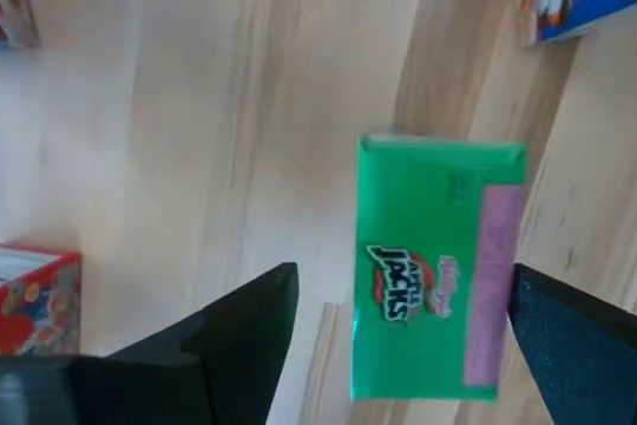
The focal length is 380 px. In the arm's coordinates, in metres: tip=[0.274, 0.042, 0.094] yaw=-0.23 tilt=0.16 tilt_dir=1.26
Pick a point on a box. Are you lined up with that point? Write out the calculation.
Box: at (34, 273)
Where the gripper would land: (407, 282)
Offset right in the image ≈ -0.177 m
Offset up in the image ≈ -0.022 m (measured parallel to the ground, though from here the point appears above the landing spot)
Image right, in the arm's axes = (cos(yaw), sin(yaw)) = (cos(-0.23), sin(-0.23)) = (0.974, -0.228)
Image up, in the arm's axes = (-sin(yaw), cos(yaw)) = (0.228, 0.974)
Move = offset right × image right + offset up × image up = -0.177 × (0.974, -0.228) + (-0.022) × (0.228, 0.974) = (-0.177, 0.019) m
Goal = tip + move = (0.274, 0.042) + (-0.177, 0.019) = (0.097, 0.061) m
Distance to move = √((-0.177)² + 0.019²) = 0.178 m
Lined up (within 0.02 m)? 0.178 ≥ 0.02, so no
